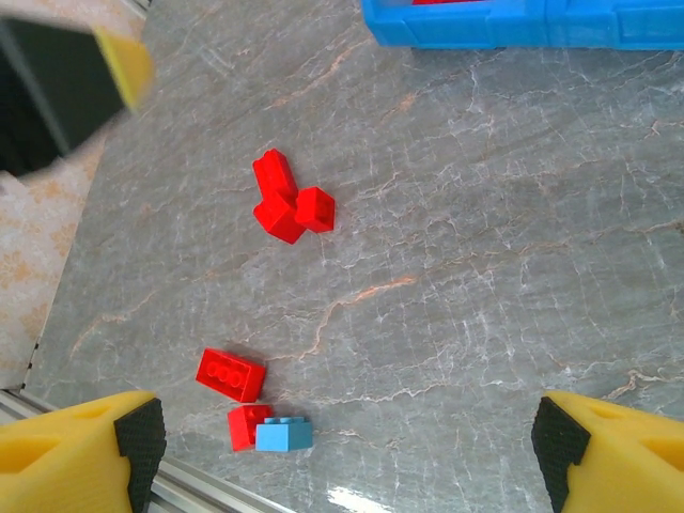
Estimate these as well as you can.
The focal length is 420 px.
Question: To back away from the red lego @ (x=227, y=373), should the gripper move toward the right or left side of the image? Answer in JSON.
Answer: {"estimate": "right"}

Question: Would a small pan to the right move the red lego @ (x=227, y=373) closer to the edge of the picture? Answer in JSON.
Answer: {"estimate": "yes"}

